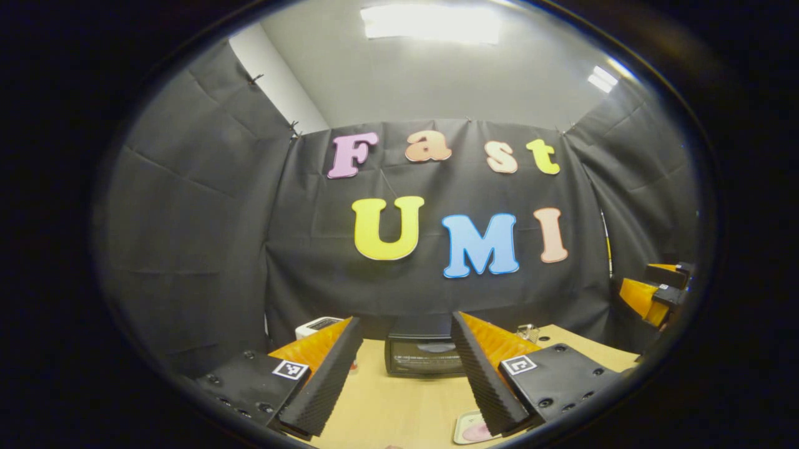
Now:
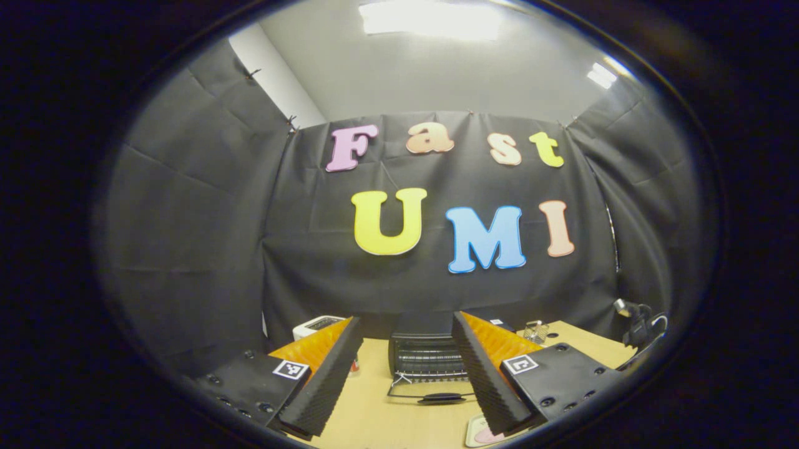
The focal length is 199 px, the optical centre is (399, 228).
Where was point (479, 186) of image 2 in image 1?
[475, 194]
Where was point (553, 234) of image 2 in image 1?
[547, 241]
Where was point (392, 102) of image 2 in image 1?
[393, 108]
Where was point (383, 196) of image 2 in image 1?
[382, 203]
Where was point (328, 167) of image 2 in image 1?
[330, 174]
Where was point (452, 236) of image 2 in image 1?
[448, 242]
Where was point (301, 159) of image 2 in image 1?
[303, 165]
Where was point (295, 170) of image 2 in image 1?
[297, 176]
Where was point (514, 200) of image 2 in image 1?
[509, 208]
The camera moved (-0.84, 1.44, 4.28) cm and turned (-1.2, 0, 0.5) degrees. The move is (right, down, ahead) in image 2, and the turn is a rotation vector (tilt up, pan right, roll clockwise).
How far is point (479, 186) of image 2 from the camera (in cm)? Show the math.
Match in image 1: (475, 194)
Lens distortion: too large to triangulate
Depth by eye: about 91.7 cm
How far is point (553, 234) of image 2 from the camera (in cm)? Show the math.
Match in image 1: (547, 241)
Lens distortion: too large to triangulate
Depth by eye: about 78.3 cm
